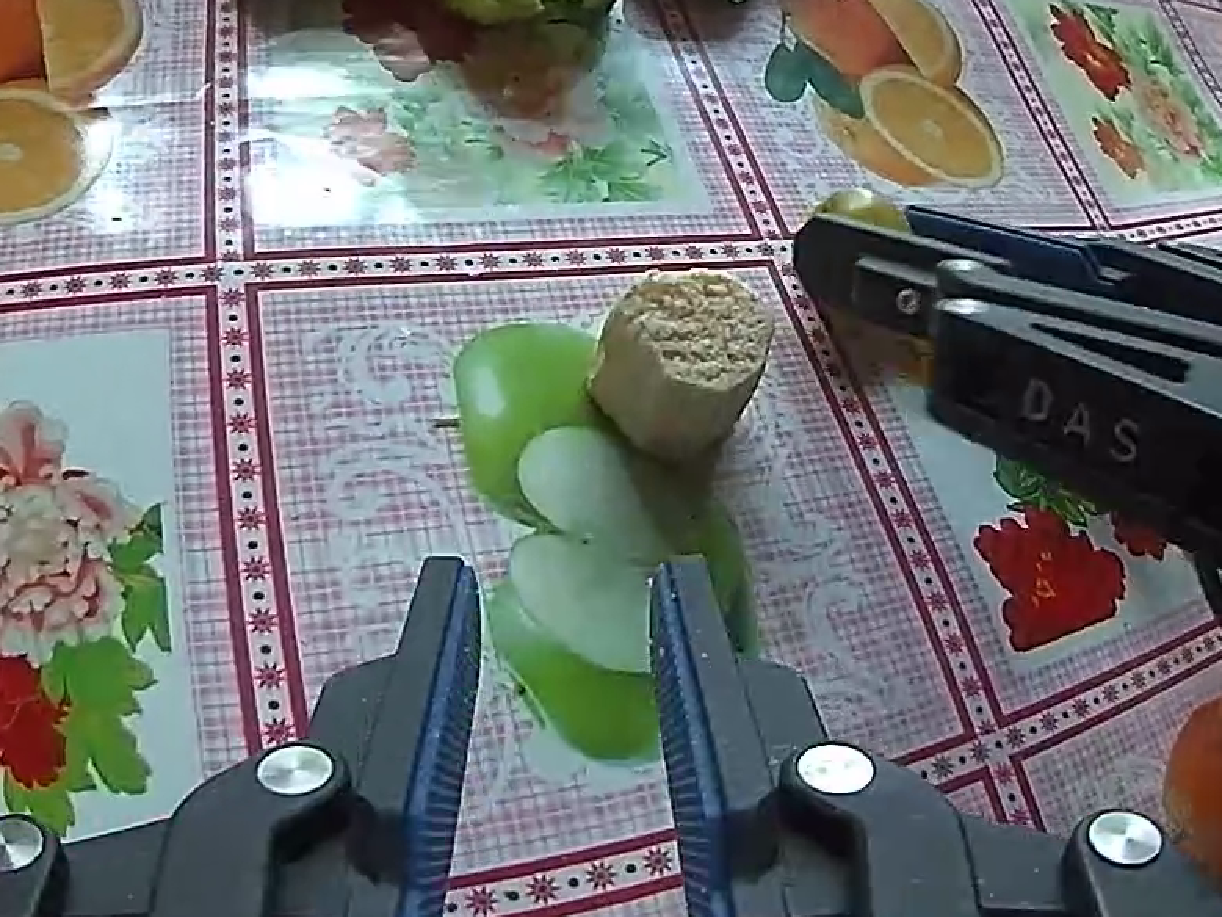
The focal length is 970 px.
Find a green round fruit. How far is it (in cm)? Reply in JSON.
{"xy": [516, 378], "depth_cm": 18.7}
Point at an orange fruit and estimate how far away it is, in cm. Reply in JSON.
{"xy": [917, 116], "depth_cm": 26.9}
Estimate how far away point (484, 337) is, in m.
0.192
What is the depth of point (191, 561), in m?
0.150
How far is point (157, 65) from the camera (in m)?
0.217
